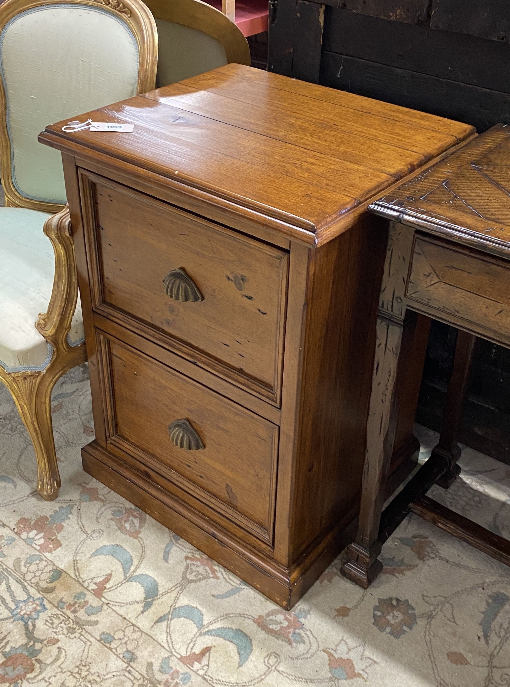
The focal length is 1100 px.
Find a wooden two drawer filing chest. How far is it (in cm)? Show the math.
Location: (238, 308)
Opposite edges: (233, 571), (242, 69)
Size in pixels = √((242 − 233)² + (571 − 69)²) = 502 px
Physical size ≈ 96.5 cm
Depth = focal length × physical size ÷ size in pixels = 1100 × 96.5 ÷ 502 = 211.5 cm
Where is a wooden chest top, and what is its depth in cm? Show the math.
Location: (267, 146)
Opposite edges: (47, 129), (469, 136)
Size in pixels = √((469 − 47)² + (136 − 129)²) = 422 px
Physical size ≈ 78.5 cm
Depth = focal length × physical size ÷ size in pixels = 1100 × 78.5 ÷ 422 = 204.6 cm
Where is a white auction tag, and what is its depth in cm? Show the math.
Location: (111, 126)
Opposite edges: (90, 126), (133, 128)
Size in pixels = √((133 − 90)² + (128 − 126)²) = 43 px
Physical size ≈ 8.3 cm
Depth = focal length × physical size ÷ size in pixels = 1100 × 8.3 ÷ 43 = 212.3 cm
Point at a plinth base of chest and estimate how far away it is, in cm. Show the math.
Location: (219, 538)
Opposite edges: (83, 468), (318, 577)
Size in pixels = √((318 − 83)² + (577 − 468)²) = 259 px
Physical size ≈ 55.1 cm
Depth = focal length × physical size ÷ size in pixels = 1100 × 55.1 ÷ 259 = 234.0 cm
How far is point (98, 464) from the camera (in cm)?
251.7
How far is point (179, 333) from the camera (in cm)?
214.3
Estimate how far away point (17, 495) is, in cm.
249.9
